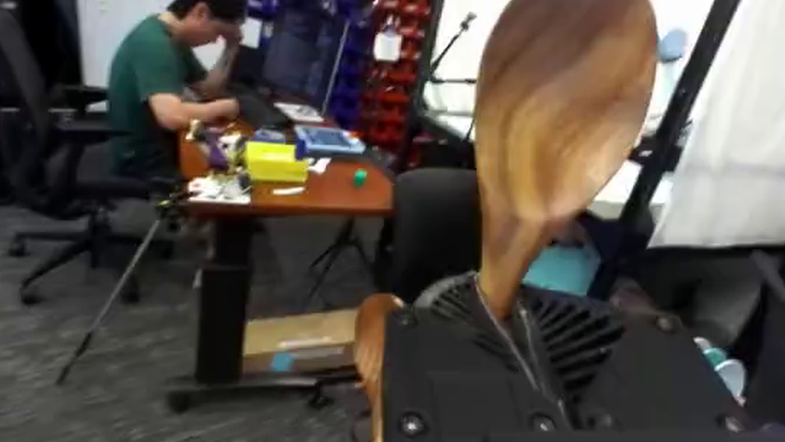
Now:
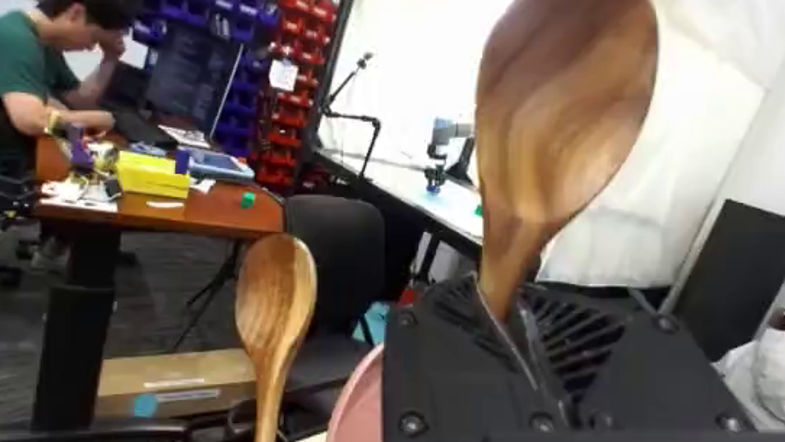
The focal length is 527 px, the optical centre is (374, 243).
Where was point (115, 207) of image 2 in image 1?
[248, 199]
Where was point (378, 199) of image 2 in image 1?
hidden
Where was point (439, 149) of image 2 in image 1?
hidden
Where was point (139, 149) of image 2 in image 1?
[262, 136]
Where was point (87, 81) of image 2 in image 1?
[214, 69]
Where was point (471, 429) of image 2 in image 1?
on the gripper
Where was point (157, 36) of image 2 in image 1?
[268, 10]
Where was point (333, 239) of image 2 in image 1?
[437, 209]
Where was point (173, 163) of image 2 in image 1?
[292, 148]
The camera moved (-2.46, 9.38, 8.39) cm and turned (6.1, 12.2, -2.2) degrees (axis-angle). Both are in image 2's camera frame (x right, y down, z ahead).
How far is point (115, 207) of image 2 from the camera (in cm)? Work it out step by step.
Match in image 1: (248, 199)
Lens distortion: small
Without the rotation = (248, 199) rotated by (-6.1, -12.2, 2.2) degrees = (123, 247)
Disparity in y = 247 - 207 = 40 px
Pixels from centre = 247 - 243 = 4 px
Depth = (focal length * move down - pixels from centre * move ahead) / disparity = (527 * 9.38 - 4 * 8.39) / 40 = (4943.26 - 33.56) / 40 = 4909.7 / 40 = 122.7 cm
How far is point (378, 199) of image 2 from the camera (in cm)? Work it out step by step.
Match in image 1: hidden, so can't triangulate
Depth by eye ≈ 209.2 cm
